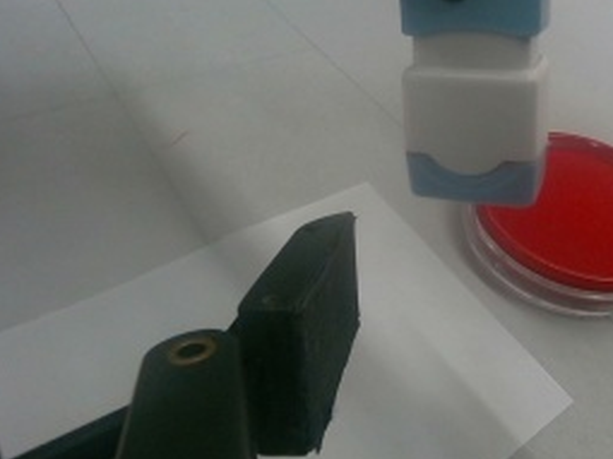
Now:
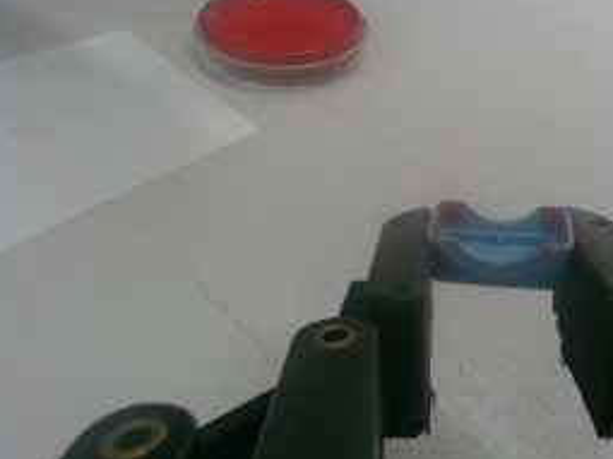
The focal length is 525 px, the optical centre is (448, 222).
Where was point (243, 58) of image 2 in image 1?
[544, 274]
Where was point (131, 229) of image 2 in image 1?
out of view
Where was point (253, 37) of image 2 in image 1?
[547, 231]
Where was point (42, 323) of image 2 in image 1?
out of view
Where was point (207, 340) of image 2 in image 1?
out of view
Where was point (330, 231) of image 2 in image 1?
out of view
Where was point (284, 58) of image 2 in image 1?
[602, 283]
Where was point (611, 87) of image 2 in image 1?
out of view
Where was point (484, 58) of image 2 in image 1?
out of view
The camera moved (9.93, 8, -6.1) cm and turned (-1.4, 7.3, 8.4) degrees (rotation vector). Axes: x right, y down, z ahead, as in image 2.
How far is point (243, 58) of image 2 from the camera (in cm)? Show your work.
Match in image 1: (544, 274)
Lens distortion: small
Corrected for the turn = (544, 274) rotated by (1.4, -7.3, -8.4) degrees = (482, 251)
Disparity in x = 482 - 243 = 239 px
Pixels from centre = 482 - 448 = 34 px
Depth = (focal length * move right - pixels from centre * move ahead) / disparity = (525 * 9.93 - 34 * (-6.1)) / 239 = (5213.25 - (-207.4)) / 239 = 5420.65 / 239 = 22.7 cm
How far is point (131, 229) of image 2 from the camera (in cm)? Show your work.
Match in image 1: out of view, so can't triangulate
Depth: about 17.0 cm
